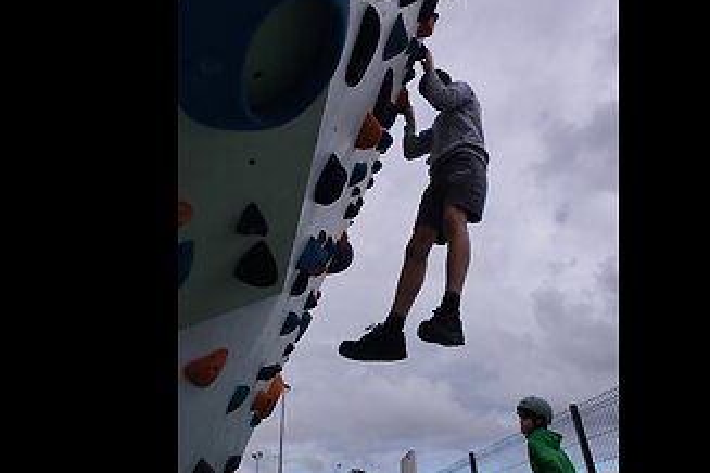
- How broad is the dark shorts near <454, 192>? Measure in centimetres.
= 33
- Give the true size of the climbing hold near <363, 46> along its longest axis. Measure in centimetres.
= 25
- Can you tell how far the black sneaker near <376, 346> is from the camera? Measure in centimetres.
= 385
